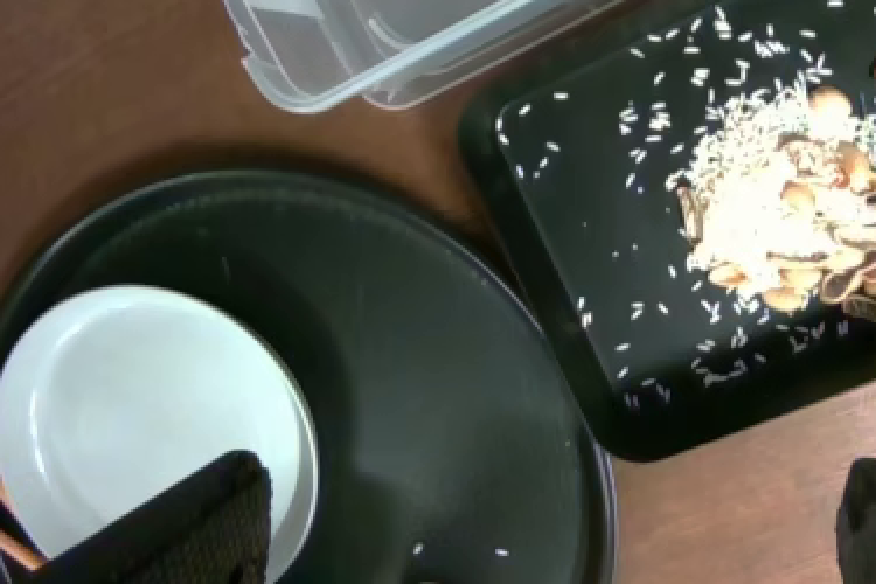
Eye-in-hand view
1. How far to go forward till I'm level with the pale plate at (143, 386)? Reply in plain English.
The along-axis distance from the fingertips to the pale plate at (143, 386) works out to 26.4 centimetres.
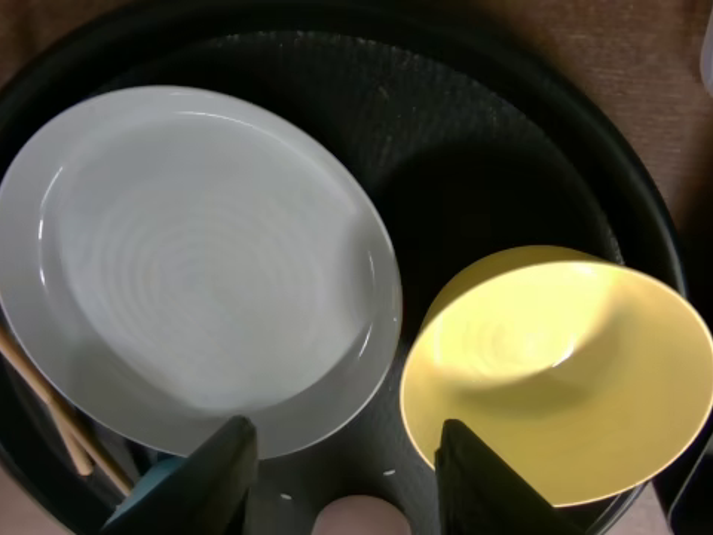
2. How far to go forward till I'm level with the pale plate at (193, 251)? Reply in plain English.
The along-axis distance from the fingertips to the pale plate at (193, 251) works out to 14.1 centimetres.
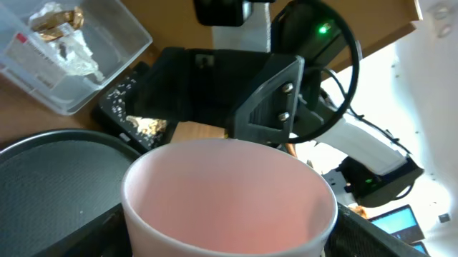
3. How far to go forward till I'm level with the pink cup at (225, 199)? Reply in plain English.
The along-axis distance from the fingertips to the pink cup at (225, 199) works out to 2.0 centimetres.
